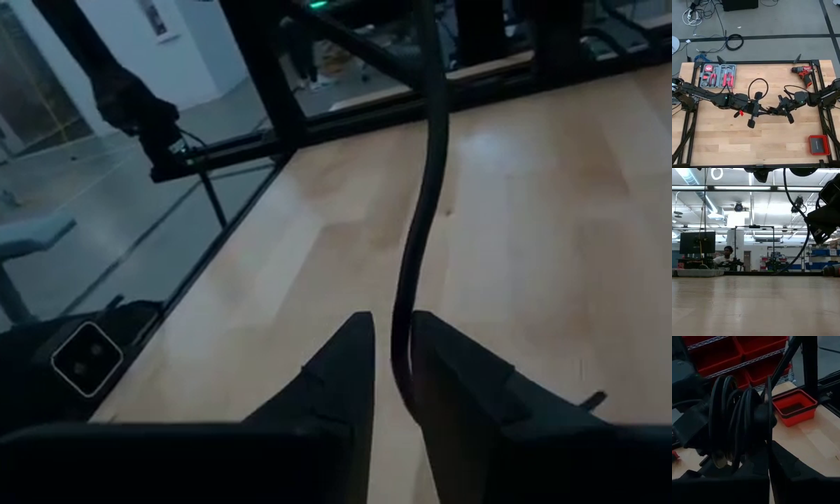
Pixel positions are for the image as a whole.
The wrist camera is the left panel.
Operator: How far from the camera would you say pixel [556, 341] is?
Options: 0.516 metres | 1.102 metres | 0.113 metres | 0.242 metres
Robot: 0.242 metres
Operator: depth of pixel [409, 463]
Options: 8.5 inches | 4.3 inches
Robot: 8.5 inches
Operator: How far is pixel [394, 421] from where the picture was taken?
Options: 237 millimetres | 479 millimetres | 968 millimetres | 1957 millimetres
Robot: 237 millimetres
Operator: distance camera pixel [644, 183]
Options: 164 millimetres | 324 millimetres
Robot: 324 millimetres
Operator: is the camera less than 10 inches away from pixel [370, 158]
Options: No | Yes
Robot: No
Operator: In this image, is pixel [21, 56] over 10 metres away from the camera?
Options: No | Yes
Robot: No
